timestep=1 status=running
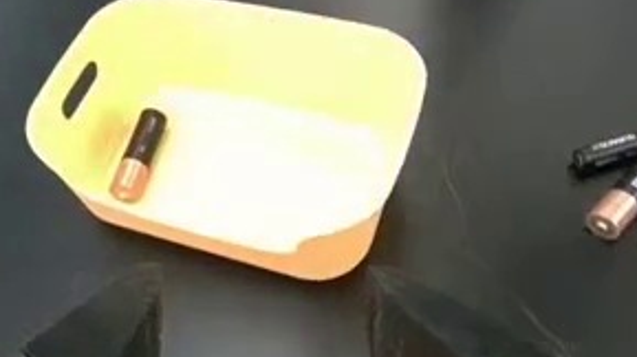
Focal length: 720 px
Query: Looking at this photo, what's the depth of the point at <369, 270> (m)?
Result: The camera is 0.327 m from the point at <369, 270>.
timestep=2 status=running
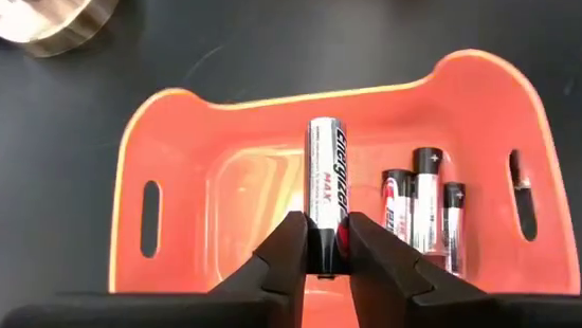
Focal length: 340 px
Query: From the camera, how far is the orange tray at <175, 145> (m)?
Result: 0.176 m.
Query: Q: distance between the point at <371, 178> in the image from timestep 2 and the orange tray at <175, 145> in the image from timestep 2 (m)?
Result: Just about 0.104 m.
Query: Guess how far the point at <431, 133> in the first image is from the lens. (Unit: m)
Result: Its depth is about 0.370 m.
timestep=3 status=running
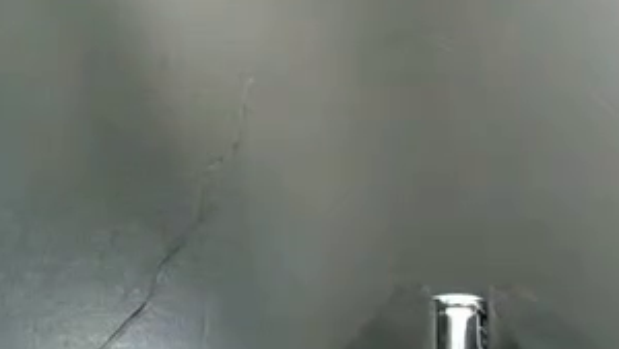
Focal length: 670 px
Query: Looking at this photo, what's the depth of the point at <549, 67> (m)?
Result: It's 0.145 m away.
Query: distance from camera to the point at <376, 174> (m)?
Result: Depth: 0.141 m.
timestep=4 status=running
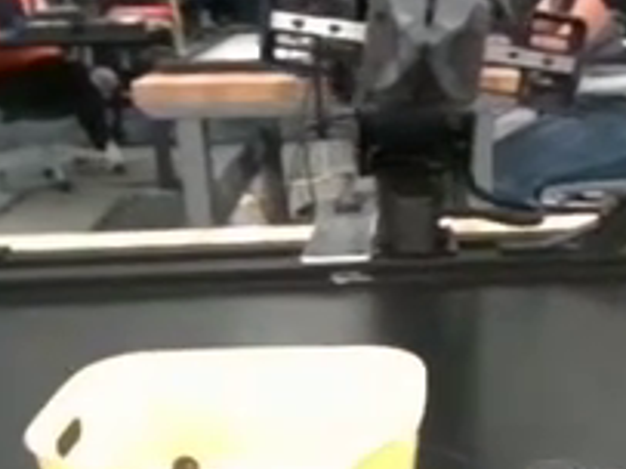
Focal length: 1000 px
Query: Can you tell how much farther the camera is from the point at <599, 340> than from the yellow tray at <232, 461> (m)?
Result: Approximately 0.138 m.
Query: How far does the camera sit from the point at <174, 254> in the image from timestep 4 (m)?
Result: Somewhere near 0.846 m.
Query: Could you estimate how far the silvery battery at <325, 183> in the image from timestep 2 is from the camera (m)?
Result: Its depth is about 0.105 m.
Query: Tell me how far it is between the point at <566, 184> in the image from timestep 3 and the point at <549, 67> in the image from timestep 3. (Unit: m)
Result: It's about 0.028 m.
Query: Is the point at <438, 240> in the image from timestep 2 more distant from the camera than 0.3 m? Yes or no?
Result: no
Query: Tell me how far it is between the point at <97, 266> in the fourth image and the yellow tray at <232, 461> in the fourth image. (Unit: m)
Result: Just about 0.386 m.
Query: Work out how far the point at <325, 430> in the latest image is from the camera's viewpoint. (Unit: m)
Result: Roughly 0.488 m.
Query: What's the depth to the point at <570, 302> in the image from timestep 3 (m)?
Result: That's 0.129 m.
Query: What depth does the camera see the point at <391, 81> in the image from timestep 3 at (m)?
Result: Its depth is about 0.147 m.
